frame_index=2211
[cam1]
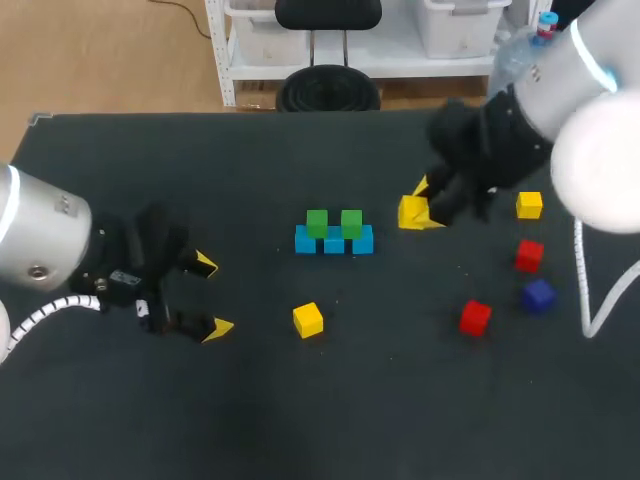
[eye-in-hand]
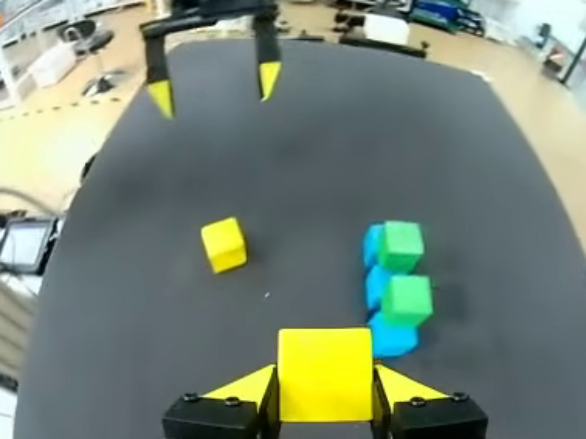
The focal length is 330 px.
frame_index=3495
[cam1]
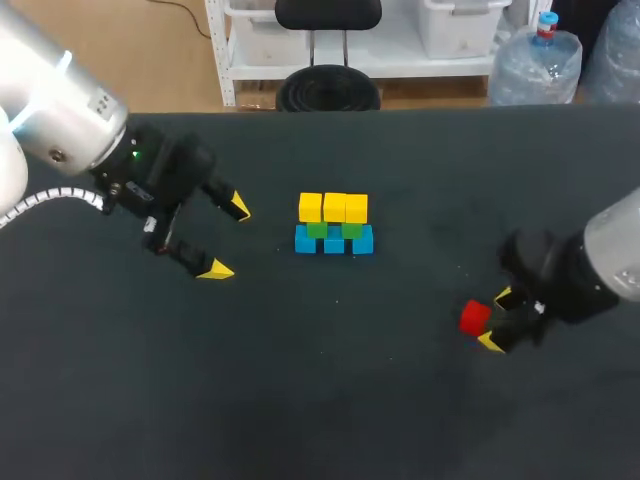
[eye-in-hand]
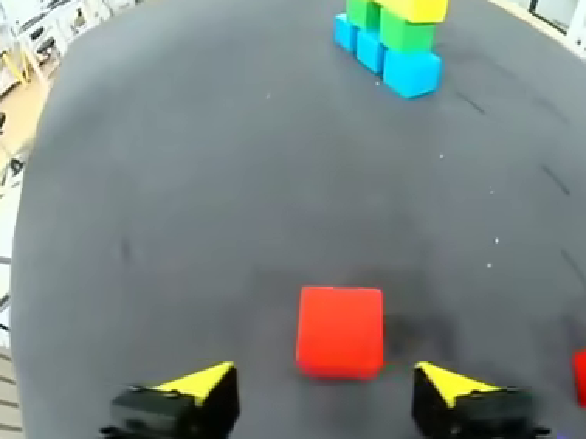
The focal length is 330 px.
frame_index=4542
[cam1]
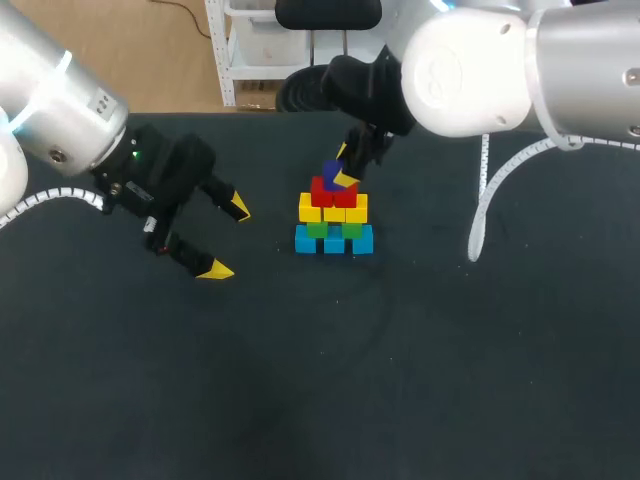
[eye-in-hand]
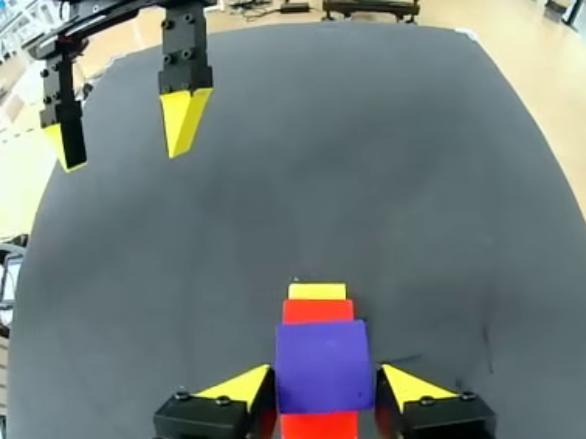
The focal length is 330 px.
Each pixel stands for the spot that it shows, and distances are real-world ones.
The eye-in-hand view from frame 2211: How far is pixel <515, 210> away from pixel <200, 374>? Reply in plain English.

~41.0 cm

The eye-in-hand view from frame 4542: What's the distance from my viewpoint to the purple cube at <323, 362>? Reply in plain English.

Looks like 9.1 cm.

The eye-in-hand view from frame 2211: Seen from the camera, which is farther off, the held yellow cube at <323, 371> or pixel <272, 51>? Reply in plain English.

Pixel <272, 51> is the more distant one.

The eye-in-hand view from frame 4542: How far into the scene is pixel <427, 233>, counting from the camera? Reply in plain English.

27.7 cm or so.

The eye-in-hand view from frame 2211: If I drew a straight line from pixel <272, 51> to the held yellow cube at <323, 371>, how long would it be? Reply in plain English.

About 28.1 cm apart.

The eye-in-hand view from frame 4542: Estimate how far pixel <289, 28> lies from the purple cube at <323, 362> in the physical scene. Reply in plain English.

About 54.4 cm apart.

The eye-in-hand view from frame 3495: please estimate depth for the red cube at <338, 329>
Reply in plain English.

About 10.8 cm from the camera.

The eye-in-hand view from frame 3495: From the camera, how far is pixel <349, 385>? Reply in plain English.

It's about 12.3 cm away.

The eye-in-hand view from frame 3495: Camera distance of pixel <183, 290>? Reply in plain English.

Around 15.9 cm.

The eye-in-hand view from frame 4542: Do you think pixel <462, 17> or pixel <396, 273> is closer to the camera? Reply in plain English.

Pixel <396, 273> is closer to the camera.

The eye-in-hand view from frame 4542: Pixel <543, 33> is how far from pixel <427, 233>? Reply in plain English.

Estimated: 348.9 cm.

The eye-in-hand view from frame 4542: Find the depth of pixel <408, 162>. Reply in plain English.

It's about 32.1 cm away.

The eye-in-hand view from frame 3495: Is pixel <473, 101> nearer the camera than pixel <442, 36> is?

yes

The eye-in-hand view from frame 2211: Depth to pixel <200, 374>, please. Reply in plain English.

Somewhere near 23.1 cm.

